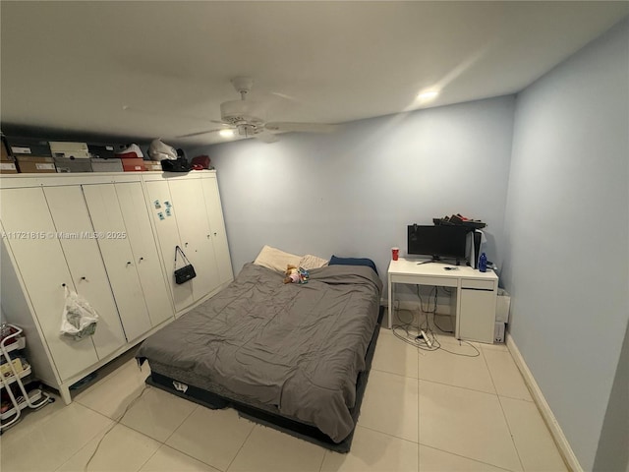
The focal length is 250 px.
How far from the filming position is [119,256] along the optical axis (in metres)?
2.59

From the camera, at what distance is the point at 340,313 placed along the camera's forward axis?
2395 millimetres

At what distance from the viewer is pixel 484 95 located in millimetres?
2303

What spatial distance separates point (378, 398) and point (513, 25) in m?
2.44

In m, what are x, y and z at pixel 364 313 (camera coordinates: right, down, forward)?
(0.47, 0.72, 2.34)

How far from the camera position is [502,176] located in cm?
253

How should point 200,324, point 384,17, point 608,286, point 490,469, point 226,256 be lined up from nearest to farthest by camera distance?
point 384,17
point 608,286
point 490,469
point 200,324
point 226,256

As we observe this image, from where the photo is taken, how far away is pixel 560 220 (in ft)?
5.24

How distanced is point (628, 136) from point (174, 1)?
6.33 ft

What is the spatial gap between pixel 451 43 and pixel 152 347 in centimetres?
295

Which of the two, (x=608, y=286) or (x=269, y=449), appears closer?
(x=608, y=286)

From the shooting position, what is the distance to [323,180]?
322cm

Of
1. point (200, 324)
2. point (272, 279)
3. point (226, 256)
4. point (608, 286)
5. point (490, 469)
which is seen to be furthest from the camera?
point (226, 256)

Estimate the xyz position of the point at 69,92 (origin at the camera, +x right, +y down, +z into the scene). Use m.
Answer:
(-1.49, -0.87, 1.51)

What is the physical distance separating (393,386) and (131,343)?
271cm

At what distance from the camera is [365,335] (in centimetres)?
213

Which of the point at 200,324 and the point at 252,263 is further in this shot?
the point at 252,263

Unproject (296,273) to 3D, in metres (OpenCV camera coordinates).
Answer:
(-0.23, 0.48, 3.14)

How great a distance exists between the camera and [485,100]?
2.44m

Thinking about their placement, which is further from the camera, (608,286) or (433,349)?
(433,349)

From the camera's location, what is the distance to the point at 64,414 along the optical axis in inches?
81.8

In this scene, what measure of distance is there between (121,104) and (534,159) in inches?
124

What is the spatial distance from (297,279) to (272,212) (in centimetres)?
111
